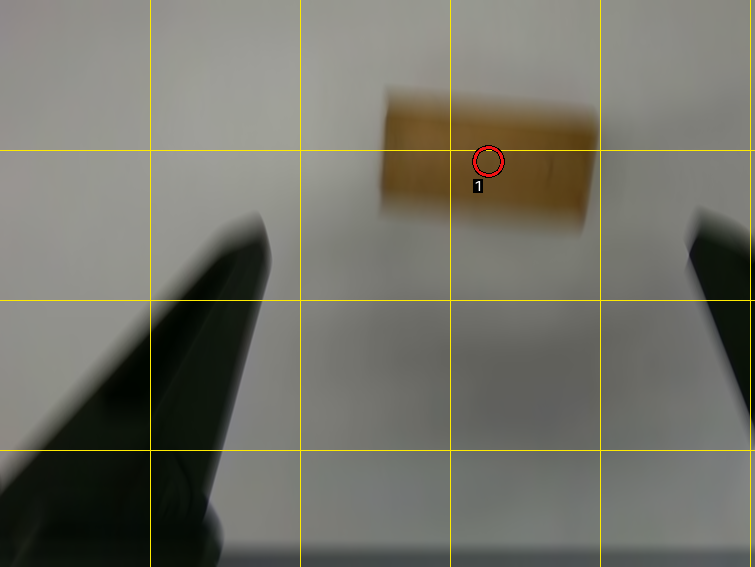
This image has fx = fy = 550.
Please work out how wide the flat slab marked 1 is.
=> 3.3 centimetres
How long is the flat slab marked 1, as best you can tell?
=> 6.6 centimetres
